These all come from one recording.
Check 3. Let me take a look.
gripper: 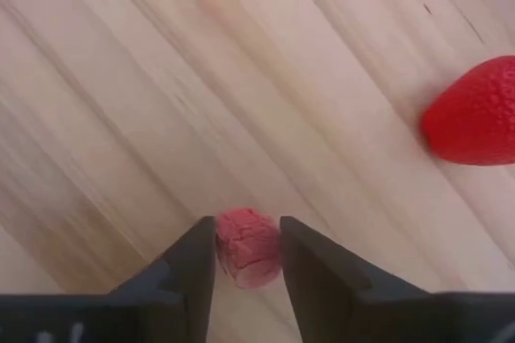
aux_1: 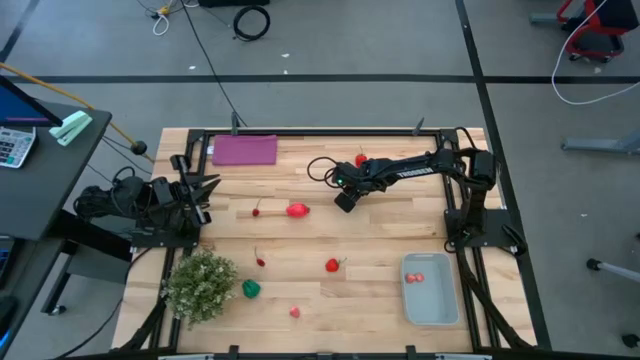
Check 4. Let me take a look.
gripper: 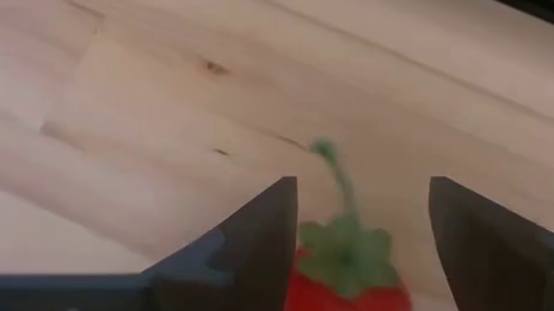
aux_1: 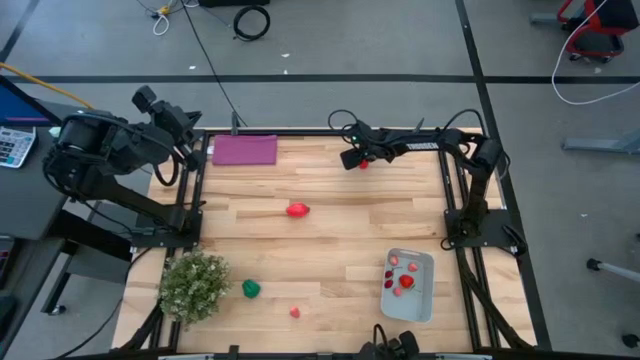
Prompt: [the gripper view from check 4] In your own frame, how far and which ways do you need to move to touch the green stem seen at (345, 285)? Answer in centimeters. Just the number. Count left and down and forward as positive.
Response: [0.6, 3.7, 0.1]

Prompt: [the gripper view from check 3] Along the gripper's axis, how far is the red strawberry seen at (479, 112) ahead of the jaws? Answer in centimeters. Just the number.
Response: 1.8

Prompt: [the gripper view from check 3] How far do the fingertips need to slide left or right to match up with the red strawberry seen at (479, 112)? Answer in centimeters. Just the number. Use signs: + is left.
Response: -8.4

